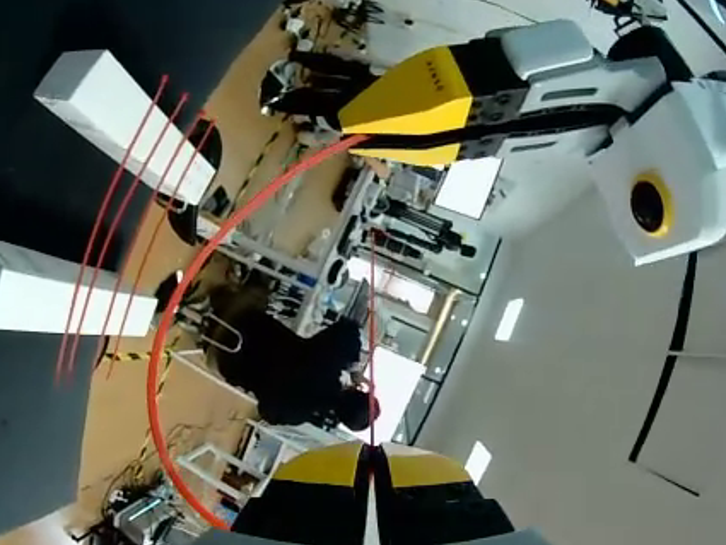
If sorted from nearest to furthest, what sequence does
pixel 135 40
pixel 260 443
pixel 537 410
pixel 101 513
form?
pixel 135 40
pixel 101 513
pixel 537 410
pixel 260 443

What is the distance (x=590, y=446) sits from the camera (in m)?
1.694

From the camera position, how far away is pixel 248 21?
505 mm

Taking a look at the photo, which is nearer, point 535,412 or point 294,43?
point 294,43

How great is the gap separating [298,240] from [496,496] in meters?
3.067

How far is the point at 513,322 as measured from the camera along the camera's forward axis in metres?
4.418

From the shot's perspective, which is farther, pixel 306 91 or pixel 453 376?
pixel 453 376

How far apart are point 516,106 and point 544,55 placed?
0.92 inches

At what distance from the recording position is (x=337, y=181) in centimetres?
400.9

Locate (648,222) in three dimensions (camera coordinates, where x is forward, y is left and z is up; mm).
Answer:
(120, -124, 23)

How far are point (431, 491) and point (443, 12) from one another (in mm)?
2890

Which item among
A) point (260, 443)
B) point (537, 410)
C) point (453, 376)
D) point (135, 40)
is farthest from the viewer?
point (453, 376)

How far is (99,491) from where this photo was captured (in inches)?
59.71

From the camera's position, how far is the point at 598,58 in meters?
0.090

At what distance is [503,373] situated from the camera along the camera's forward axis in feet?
12.953

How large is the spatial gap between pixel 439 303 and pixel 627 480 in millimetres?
5039

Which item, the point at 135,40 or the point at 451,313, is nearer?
the point at 135,40

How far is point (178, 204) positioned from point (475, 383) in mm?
4813

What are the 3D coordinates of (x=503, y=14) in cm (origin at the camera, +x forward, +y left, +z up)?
(187.4, -94.3, 179.6)

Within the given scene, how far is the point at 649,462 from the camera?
3.703 feet

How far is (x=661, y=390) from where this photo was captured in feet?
4.253

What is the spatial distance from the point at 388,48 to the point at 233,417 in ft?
13.215

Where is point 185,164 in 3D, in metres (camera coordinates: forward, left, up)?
(0.425, 0.237, 0.145)
